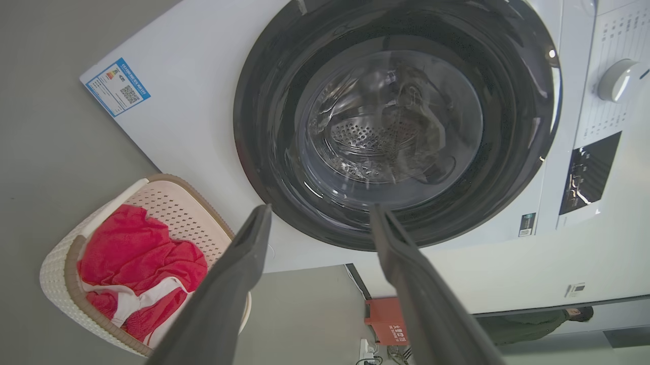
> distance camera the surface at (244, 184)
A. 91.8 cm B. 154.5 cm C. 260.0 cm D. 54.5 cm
D. 54.5 cm
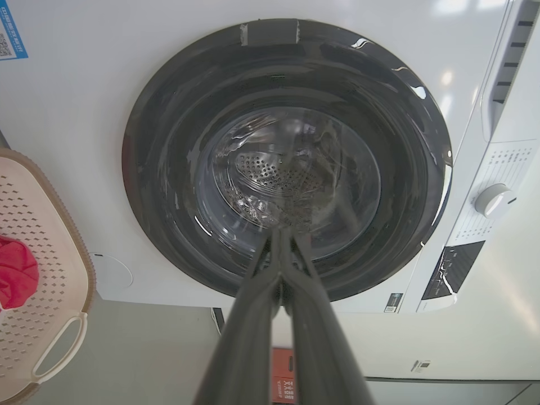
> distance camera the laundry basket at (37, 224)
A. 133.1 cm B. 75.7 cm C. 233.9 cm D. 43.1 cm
D. 43.1 cm
